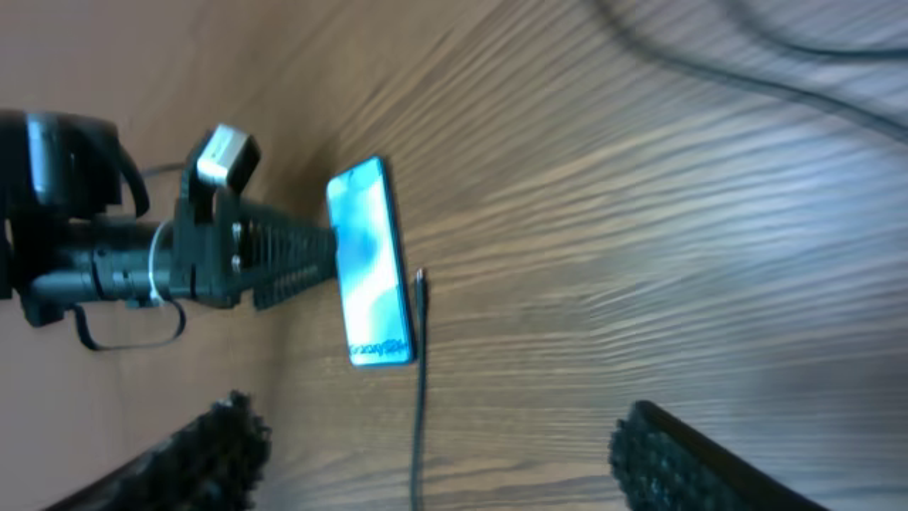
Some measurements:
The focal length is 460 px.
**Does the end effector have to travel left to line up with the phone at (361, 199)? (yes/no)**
yes

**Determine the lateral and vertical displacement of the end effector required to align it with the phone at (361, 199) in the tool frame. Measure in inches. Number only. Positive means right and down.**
(-2.8, 1.6)

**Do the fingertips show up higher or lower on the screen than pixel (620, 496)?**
higher

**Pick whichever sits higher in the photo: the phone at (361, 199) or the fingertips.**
the phone at (361, 199)

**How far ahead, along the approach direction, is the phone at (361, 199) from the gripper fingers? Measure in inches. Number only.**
10.8

